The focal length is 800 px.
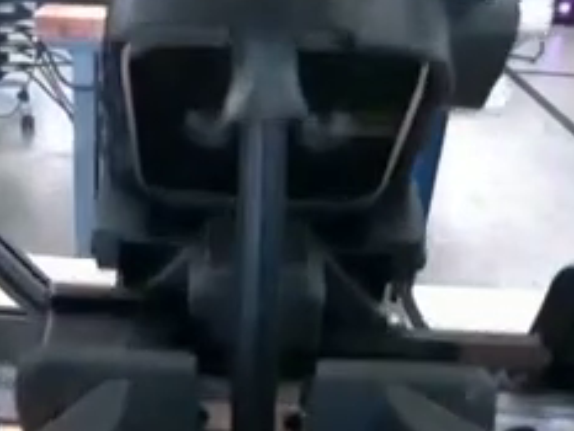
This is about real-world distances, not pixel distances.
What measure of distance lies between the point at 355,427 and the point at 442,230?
2872 mm

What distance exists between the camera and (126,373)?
0.117m

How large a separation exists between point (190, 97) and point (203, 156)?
0.049ft

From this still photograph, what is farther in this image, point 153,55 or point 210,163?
point 210,163

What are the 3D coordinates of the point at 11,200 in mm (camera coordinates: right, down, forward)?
(-958, -53, 2689)

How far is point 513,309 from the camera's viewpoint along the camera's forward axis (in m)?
0.668

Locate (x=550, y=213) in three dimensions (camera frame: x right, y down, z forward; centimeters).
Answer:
(97.6, -0.2, 316.5)

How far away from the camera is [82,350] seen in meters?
0.120

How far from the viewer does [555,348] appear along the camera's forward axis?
15.1 centimetres

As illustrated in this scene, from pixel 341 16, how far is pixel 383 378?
0.051 metres

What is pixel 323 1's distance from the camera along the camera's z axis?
112mm

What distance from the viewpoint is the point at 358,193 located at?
14.6cm

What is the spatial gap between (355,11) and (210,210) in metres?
0.049

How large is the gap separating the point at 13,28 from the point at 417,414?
1875 millimetres

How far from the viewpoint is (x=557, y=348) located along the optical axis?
0.494 feet

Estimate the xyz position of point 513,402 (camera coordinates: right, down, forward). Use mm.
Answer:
(40, 34, 148)

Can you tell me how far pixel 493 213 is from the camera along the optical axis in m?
3.123

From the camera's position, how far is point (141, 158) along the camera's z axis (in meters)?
0.132
